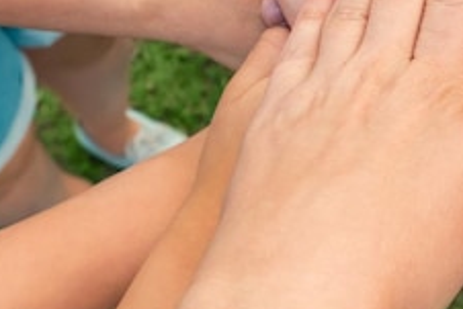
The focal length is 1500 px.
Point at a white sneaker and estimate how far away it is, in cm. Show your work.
Pixel: (138, 146)
Opposite edges: (82, 148), (187, 136)
Span in pixels = √((187 − 82)² + (148 − 136)²) = 106 px
Real span ≈ 13.0 cm
Depth = focal length × real span ÷ span in pixels = 1500 × 13.0 ÷ 106 = 184.0 cm
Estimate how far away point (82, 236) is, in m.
1.145
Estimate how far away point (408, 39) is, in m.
1.100
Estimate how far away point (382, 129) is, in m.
1.030
